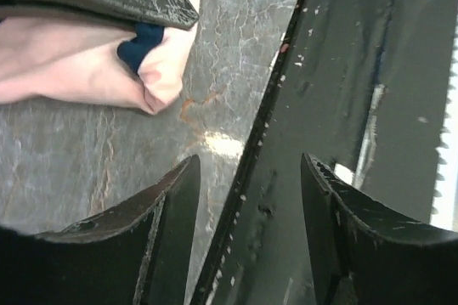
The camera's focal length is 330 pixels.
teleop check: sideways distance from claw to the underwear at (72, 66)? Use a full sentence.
The side offset from the fingertips to the underwear at (72, 66) works out to 9.0 cm to the left.
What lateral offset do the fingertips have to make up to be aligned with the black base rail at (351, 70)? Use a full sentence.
Measured left/right from the fingertips, the black base rail at (351, 70) sits 6.5 cm to the right.
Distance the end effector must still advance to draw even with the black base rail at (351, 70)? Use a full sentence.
The forward distance from the fingertips along the approach axis to the black base rail at (351, 70) is 8.4 cm.
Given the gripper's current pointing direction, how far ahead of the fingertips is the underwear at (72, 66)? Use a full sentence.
Counting only the direction the gripper points, the underwear at (72, 66) is ahead of the jaw tips by 4.8 cm.
